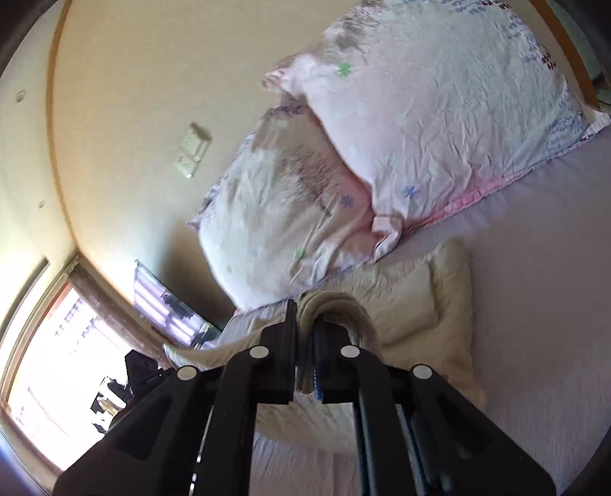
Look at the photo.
- How far does point x=183, y=163 lie from the point of view of this shot? Tell me briefly.
- 25.3 inches or so.
- i need the depth for point x=450, y=331
Tell me briefly.
- Looks like 6.9 inches.
- Could you estimate how far point x=484, y=352 is from the camera? Tell me briefly.
- Maybe 5.8 inches.
- Out of point x=233, y=264 and point x=339, y=198, which one is the farther away? Answer in a sentence.
- My answer is point x=233, y=264.
- how far away is point x=408, y=299 from the camera in this shot
Answer in a sentence.
- I'd say 10.0 inches.
